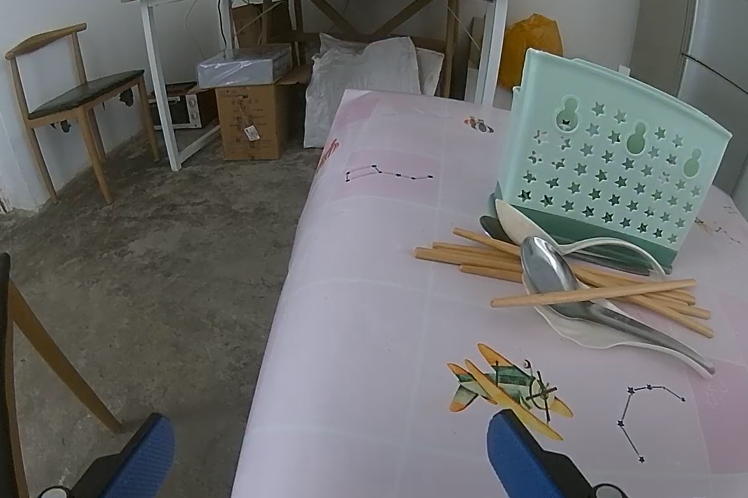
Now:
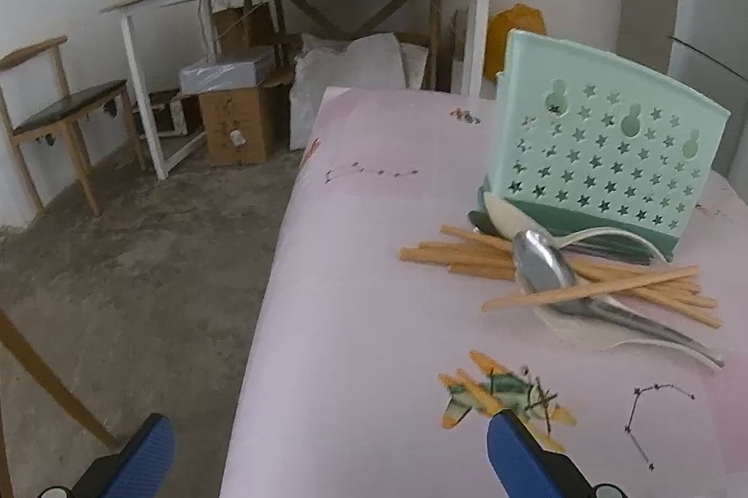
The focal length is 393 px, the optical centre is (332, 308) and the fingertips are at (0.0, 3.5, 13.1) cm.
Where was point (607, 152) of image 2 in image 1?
[613, 167]
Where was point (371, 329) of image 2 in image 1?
[385, 321]
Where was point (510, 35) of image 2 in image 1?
[528, 53]
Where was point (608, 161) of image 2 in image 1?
[613, 175]
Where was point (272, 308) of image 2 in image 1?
[289, 303]
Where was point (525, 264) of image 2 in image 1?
[531, 268]
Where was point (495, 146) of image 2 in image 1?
[507, 156]
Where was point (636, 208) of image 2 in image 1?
[638, 221]
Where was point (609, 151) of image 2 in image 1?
[615, 166]
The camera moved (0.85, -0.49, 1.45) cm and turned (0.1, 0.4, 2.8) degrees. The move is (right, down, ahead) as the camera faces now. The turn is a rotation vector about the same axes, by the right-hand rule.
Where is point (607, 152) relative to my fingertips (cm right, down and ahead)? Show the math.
Match in image 1: (613, 167)
Lens distortion: too large to triangulate
Estimated depth ≈ 19.4 cm
Right of the camera ≈ 18.0 cm
Down from the camera ≈ -10.2 cm
From the fingertips = (right, down, depth) − fingertips = (18.0, -10.2, 19.4) − (0.0, 3.5, 13.1) = (18.0, -13.7, 6.3) cm
Between the fingers? no
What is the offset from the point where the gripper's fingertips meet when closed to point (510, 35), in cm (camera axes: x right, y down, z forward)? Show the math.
Match in image 1: (528, 53)
Lens distortion: noticeable, but triangulation still works here
With the camera's turn undone = (528, 53) rotated by (-0.1, -0.4, -2.8) degrees = (512, 46)
Disparity in y = 46 − 35 = 11 px
Pixels from centre = 46 − 308 = -262 px
Depth = (focal length × move down − pixels from centre × move ahead) ÷ disparity = (393 × (-0.49) − (-262) × 1.45) ÷ 11 = (-192.57 − (-379.9)) ÷ 11 = 187.33 ÷ 11 = 17.0 cm
Right of the camera ≈ 10.4 cm
Down from the camera ≈ -16.0 cm
From the fingertips = (right, down, depth) − fingertips = (10.4, -16.0, 17.0) − (0.0, 3.5, 13.1) = (10.4, -19.5, 3.9) cm
Between the fingers? no
